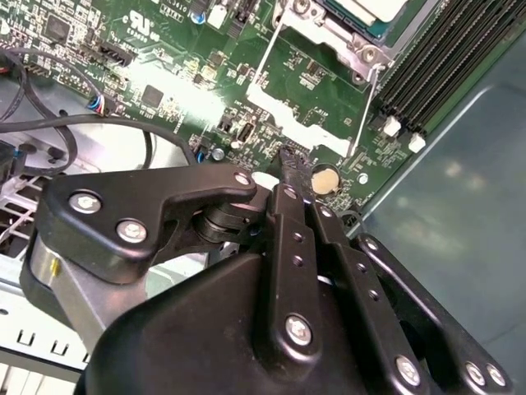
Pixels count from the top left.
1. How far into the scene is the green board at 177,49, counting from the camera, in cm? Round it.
Around 18 centimeters.
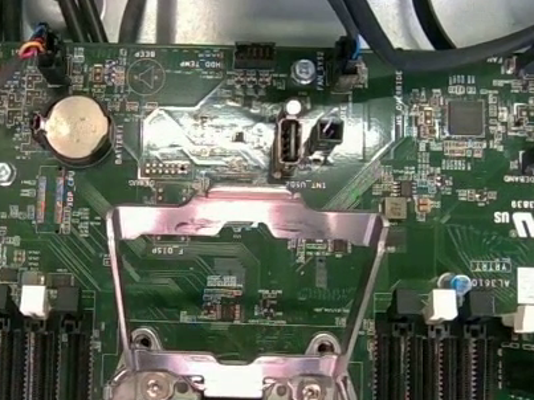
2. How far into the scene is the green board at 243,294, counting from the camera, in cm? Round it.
Around 16 centimeters.
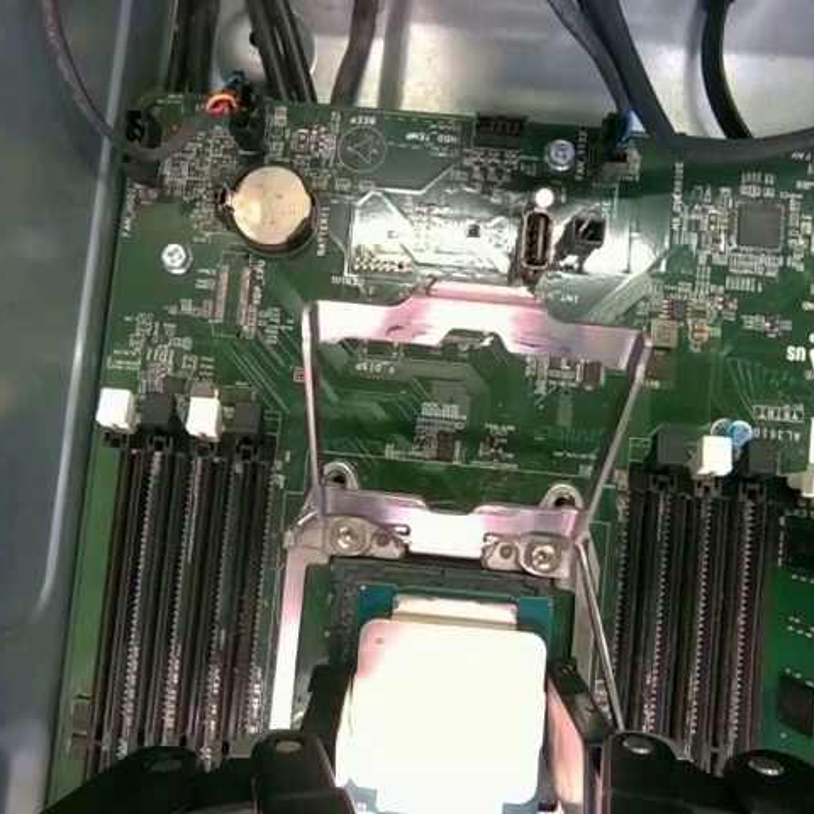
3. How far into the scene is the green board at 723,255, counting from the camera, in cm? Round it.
Around 17 centimeters.
